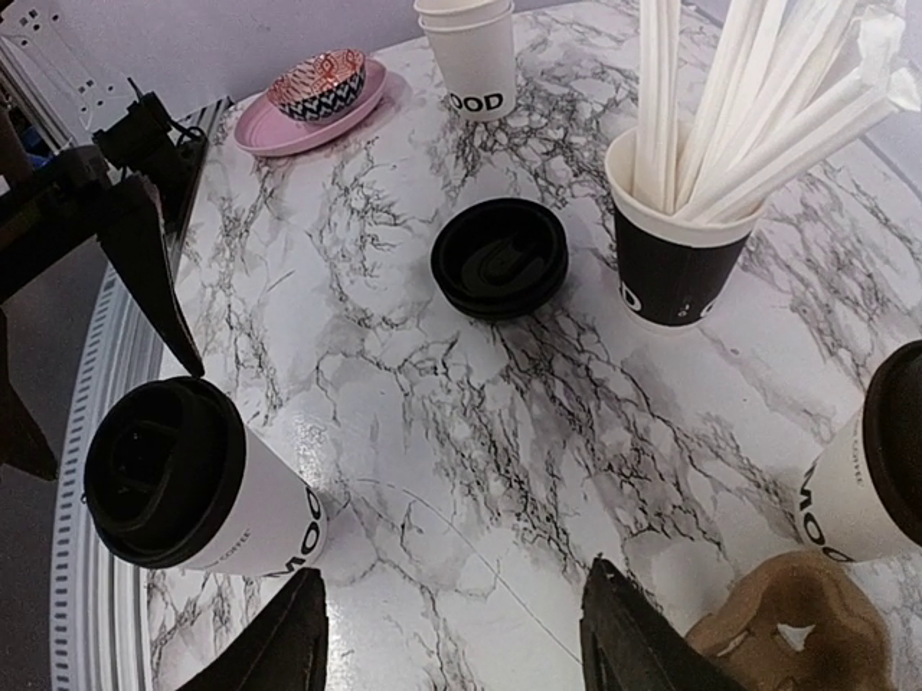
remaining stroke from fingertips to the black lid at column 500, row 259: 10.3 inches.
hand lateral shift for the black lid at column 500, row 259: 1.4 inches right.
